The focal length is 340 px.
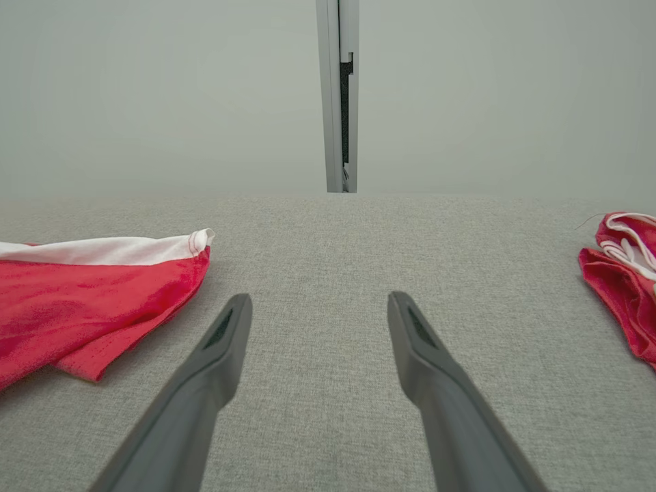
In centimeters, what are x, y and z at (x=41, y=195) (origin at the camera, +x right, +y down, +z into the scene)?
(-72.8, -13.1, 82.5)

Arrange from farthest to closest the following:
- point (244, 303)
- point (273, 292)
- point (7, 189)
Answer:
point (7, 189)
point (273, 292)
point (244, 303)

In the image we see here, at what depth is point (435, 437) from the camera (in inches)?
2.73

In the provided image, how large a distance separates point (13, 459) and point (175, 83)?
2.246 ft

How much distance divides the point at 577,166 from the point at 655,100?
0.495ft

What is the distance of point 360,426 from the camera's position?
167mm

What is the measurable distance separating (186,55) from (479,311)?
68.6 cm

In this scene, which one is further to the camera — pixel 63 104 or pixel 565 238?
pixel 63 104

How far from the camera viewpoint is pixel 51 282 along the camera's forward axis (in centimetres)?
21.0

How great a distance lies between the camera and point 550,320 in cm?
22.5

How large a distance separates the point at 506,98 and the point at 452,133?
10.5 centimetres

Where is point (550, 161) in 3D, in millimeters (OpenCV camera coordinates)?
(428, -162, 673)

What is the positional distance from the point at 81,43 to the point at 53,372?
715mm

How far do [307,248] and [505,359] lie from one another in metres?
0.178

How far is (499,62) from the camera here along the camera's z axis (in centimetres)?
60.8

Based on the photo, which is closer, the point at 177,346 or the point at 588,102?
the point at 177,346

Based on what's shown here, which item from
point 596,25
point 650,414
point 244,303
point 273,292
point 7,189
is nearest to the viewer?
point 244,303

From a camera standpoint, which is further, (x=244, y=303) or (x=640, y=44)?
(x=640, y=44)

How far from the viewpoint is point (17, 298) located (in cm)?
19.3

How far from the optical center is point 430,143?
0.691 meters

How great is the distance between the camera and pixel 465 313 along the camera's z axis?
0.231 metres

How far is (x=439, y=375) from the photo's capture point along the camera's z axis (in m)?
0.076

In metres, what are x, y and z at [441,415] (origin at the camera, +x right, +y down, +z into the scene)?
(0.024, 0.036, 0.069)
